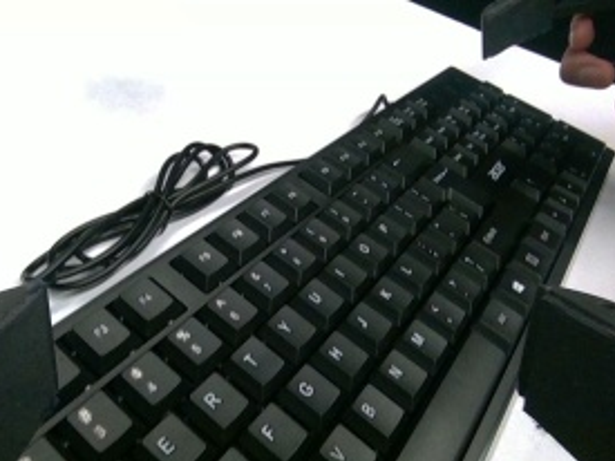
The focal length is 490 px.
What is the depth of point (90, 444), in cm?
12.7
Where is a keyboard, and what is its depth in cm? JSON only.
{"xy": [287, 368], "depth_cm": 15.6}
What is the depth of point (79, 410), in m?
0.133
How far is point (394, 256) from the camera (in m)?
0.205
